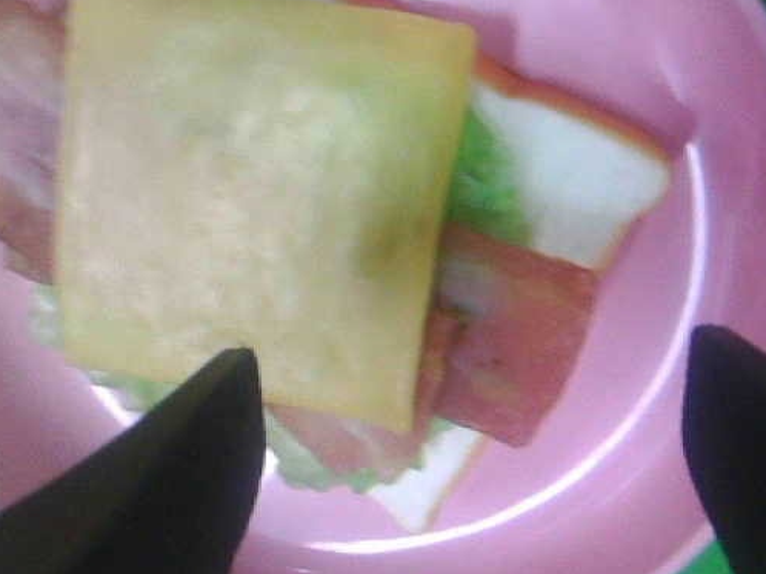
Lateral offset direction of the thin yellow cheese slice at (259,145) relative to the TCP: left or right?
left
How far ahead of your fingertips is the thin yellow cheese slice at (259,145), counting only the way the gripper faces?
1.8 in
